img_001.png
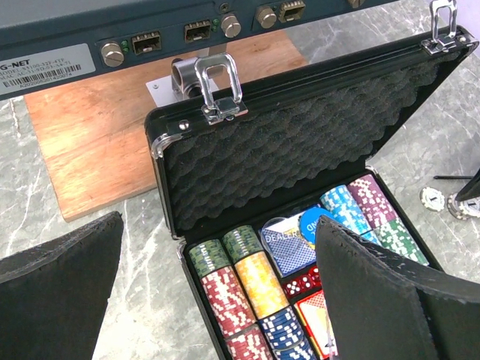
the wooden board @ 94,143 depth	449 millimeters.
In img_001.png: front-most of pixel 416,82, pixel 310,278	Pixel 416,82.
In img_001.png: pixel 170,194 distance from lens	285 millimeters.
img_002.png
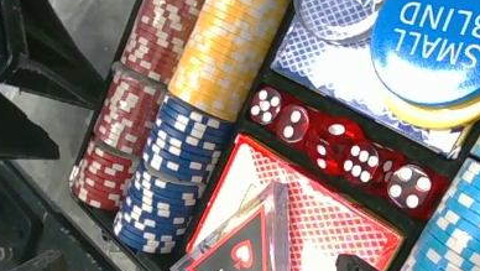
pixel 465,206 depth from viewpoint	168 millimeters.
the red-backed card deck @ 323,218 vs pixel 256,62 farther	Pixel 256,62.
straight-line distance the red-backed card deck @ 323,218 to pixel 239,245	39 millimeters.
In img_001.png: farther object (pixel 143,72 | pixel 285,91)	Pixel 143,72.
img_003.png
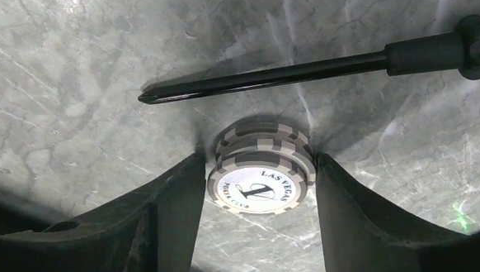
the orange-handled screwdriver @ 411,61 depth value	94 millimeters.
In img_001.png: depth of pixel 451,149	546 millimeters.
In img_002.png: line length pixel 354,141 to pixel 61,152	247 millimeters.
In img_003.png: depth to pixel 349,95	121 millimeters.
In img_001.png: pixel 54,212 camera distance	409 millimeters.
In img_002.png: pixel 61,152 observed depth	393 millimeters.
